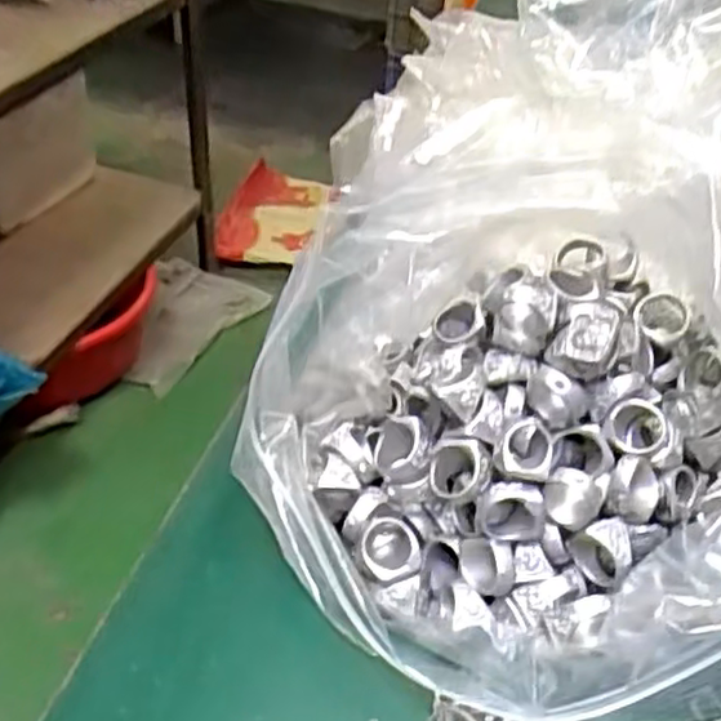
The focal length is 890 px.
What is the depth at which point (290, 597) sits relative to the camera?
38.7 centimetres

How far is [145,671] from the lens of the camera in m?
0.34

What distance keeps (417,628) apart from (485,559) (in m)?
0.04

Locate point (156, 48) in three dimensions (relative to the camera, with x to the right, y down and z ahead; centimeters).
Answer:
(-52.2, -79.7, 237.2)

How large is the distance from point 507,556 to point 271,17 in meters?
2.19

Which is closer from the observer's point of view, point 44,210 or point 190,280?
point 44,210

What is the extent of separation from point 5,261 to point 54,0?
1.326 feet

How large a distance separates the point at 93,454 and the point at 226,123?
118.5cm

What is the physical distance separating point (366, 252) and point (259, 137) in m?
2.02

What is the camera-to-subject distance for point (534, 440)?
0.38m

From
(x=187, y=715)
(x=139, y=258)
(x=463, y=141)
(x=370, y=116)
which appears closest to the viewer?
(x=187, y=715)

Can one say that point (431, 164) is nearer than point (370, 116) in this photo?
Yes

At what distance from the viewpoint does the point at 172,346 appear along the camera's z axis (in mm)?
1625

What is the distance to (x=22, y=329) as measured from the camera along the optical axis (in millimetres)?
1372

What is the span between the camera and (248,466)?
0.38m

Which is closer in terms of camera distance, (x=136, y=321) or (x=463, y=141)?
(x=463, y=141)

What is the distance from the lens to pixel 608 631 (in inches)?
12.90

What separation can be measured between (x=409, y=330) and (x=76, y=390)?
115.5 cm

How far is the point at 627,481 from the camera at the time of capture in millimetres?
372

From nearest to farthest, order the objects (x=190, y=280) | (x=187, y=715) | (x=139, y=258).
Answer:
(x=187, y=715) → (x=139, y=258) → (x=190, y=280)

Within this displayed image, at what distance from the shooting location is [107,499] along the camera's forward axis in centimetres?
137.8

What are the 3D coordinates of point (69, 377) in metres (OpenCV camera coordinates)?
(-0.462, 0.028, 1.425)

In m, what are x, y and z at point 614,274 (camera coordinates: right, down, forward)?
(0.130, -0.044, 0.457)
